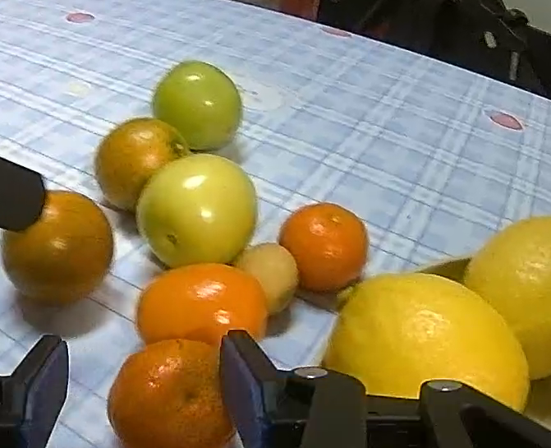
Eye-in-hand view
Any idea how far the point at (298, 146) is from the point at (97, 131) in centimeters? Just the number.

11.3

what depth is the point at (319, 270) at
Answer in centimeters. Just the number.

24.2

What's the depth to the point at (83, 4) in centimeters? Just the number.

52.0

